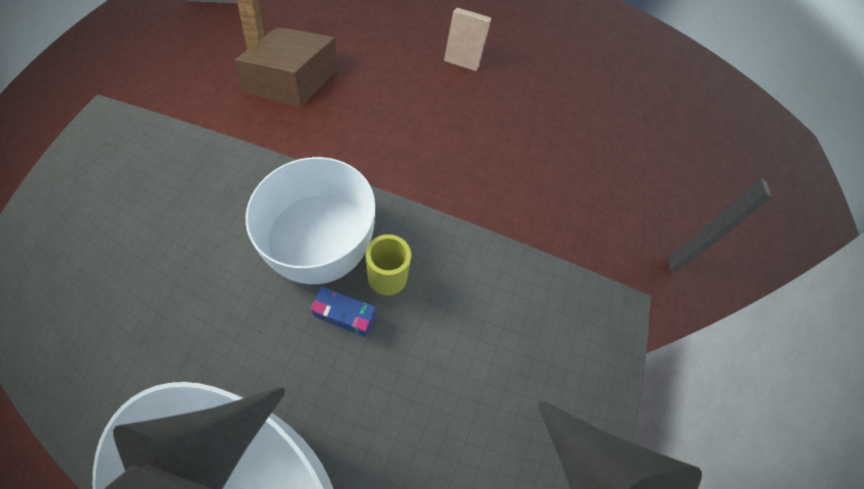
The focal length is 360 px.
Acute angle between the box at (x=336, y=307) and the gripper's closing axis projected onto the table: 15 degrees
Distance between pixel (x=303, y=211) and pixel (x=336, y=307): 140 mm
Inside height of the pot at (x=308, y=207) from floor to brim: 59 mm
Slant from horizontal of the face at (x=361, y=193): 85 degrees
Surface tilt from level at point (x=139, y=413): 87 degrees
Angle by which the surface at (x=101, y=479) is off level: 89 degrees
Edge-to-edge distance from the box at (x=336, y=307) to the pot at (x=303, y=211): 6 mm
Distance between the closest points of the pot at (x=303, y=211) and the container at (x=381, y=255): 6 mm
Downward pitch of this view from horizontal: 60 degrees
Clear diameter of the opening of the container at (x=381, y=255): 35 mm
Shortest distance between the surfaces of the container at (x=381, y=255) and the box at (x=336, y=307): 23 mm
